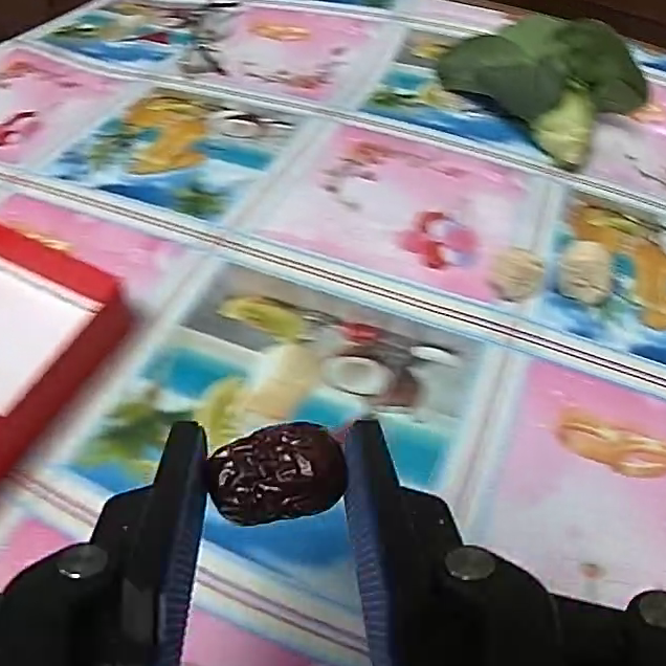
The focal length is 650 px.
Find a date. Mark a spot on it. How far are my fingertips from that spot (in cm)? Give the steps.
Where the fingertips would meet: pixel (275, 458), depth ≈ 12.9 cm
Date: pixel (275, 488), depth ≈ 10.9 cm
Ahead = object depth - fingertip depth = 10.9 - 12.9 = -2.0 cm
Right of the fingertips ≈ 0.0 cm
Down from the fingertips ≈ 0.0 cm
Distance = √(ahead² + right² + down²) = √((-2.0)² + 0.0² + 0.0²) = 2.0 cm
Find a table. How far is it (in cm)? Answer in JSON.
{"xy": [624, 491], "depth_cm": 19.6}
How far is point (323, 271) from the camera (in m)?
0.28
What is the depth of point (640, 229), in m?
0.31
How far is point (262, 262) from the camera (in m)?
0.29
